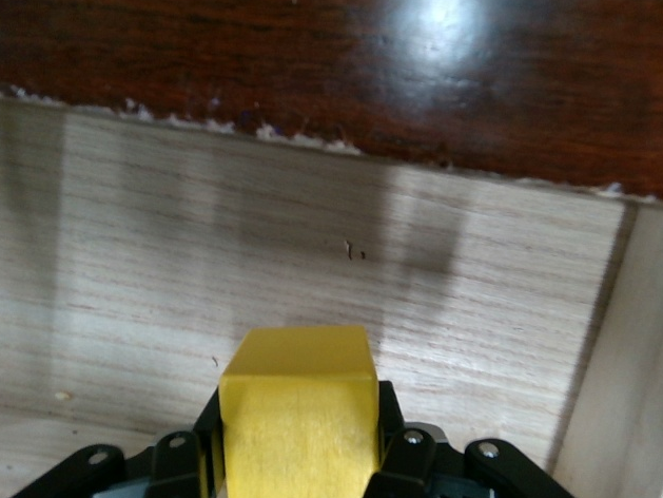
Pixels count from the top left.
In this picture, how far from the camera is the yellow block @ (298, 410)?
12.8 centimeters.

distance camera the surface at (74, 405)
18.6 centimeters.

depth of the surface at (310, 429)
12.8 centimeters.

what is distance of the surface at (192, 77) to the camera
8.3 centimeters.

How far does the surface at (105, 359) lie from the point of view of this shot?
18.3 centimeters.

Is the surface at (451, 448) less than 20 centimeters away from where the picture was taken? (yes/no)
Yes.

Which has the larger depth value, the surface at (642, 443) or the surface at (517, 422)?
The surface at (517, 422).

